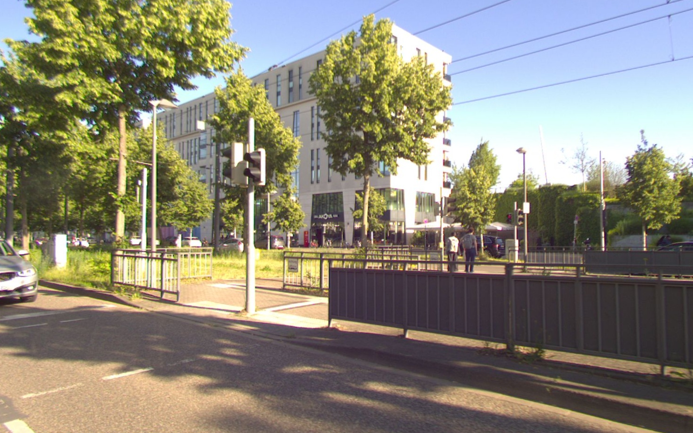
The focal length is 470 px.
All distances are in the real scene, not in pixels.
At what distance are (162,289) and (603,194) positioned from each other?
45.8 metres

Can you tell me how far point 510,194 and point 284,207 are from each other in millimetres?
27701

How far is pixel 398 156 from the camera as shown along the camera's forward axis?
74.2 feet

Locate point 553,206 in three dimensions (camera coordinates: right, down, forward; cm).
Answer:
(2247, -103, 4930)

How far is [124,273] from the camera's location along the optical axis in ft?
46.6

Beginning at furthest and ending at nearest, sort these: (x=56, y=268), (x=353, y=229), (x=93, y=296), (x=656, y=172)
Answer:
(x=353, y=229), (x=656, y=172), (x=56, y=268), (x=93, y=296)

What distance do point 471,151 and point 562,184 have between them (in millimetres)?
15786

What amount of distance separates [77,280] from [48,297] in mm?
1418

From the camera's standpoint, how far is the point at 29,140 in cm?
2012

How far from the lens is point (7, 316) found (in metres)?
9.07

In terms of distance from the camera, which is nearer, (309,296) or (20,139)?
(309,296)

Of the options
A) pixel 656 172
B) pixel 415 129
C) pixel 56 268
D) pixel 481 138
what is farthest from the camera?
pixel 481 138

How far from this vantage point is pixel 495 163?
60379 mm

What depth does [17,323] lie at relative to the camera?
327 inches

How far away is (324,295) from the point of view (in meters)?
10.6

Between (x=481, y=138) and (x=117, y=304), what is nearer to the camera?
(x=117, y=304)

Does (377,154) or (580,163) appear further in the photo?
(580,163)

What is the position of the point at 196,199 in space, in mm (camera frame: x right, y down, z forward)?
(-18155, -1975, 58350)

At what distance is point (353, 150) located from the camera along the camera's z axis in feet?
81.6

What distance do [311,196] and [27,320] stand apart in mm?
54655

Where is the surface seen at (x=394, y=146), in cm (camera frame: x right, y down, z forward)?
(225, -317, 2177)

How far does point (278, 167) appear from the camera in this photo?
2836cm

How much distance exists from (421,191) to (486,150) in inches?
445
